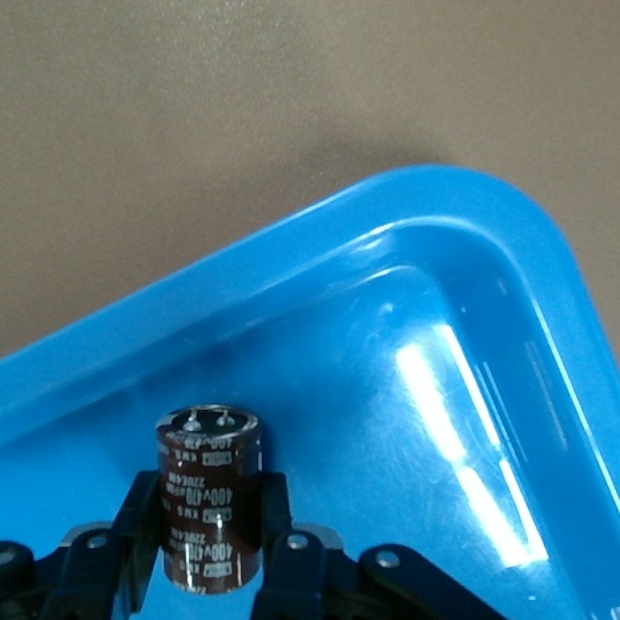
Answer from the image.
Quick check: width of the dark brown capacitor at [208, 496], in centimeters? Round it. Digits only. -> 3
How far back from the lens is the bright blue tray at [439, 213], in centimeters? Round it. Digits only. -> 12
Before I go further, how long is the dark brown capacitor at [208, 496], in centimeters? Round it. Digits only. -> 5
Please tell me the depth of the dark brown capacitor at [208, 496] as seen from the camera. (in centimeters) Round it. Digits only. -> 14
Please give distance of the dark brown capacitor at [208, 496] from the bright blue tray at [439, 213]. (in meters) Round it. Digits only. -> 0.09
